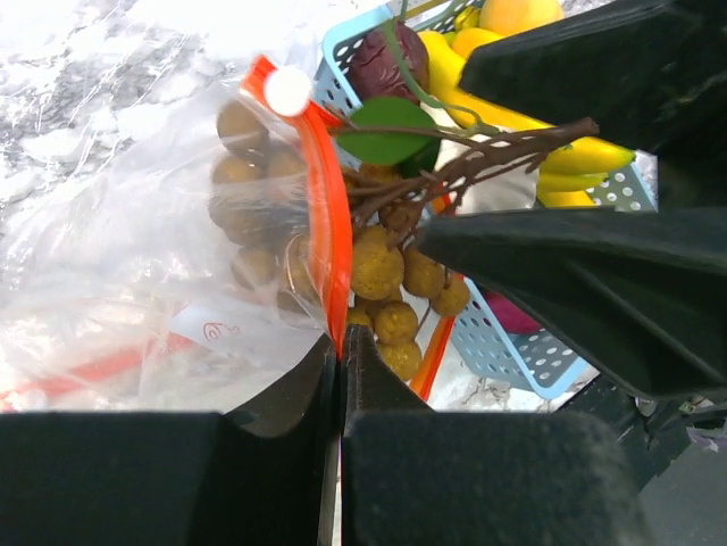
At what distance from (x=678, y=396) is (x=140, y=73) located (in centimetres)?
35.9

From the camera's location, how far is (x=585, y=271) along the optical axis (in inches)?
4.04

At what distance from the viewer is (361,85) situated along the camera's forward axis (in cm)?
28.6

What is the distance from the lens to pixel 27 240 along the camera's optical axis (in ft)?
0.902

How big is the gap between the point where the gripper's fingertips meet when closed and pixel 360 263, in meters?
0.050

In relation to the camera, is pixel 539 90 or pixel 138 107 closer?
pixel 539 90

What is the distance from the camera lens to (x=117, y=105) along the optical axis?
11.99 inches

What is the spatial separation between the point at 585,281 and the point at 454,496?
0.090m

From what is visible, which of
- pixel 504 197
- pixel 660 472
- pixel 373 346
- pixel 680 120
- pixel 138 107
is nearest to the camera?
pixel 373 346

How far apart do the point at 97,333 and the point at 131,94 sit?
0.166 m

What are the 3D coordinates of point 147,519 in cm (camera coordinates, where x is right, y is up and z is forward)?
(-1.4, -1.6, 2.8)

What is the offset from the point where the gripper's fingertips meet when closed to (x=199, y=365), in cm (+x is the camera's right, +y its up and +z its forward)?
(-10.7, -4.0, 15.1)

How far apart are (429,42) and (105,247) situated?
10.54 inches

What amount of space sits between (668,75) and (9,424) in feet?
0.551

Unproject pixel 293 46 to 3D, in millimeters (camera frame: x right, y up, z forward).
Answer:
(-60, 190, 361)

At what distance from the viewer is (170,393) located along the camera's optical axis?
29.5 centimetres

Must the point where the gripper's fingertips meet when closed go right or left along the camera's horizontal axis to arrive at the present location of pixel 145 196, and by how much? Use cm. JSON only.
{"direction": "left", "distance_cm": 14.5}

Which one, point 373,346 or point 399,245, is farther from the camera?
point 399,245

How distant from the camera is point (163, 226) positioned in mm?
305

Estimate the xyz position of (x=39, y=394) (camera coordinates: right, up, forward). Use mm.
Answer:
(-200, -70, 268)

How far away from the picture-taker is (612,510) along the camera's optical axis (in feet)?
0.095

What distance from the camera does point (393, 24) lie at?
28.6 centimetres

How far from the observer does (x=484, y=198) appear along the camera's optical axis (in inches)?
11.02

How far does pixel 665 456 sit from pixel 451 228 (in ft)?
1.665

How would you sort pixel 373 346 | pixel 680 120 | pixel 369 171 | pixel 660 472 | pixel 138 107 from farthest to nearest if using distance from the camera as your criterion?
pixel 660 472 > pixel 138 107 > pixel 369 171 > pixel 680 120 > pixel 373 346

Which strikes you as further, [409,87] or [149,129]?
[149,129]

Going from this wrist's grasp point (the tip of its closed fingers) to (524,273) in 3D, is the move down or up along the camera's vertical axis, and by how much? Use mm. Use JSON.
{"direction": "up", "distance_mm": 20}
